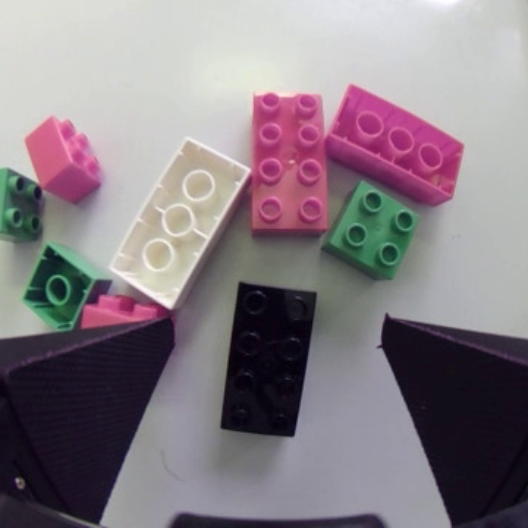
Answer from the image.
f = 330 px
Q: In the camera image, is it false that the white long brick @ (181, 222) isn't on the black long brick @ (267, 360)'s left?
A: Yes
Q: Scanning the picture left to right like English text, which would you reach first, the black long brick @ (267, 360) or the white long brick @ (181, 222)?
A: The white long brick
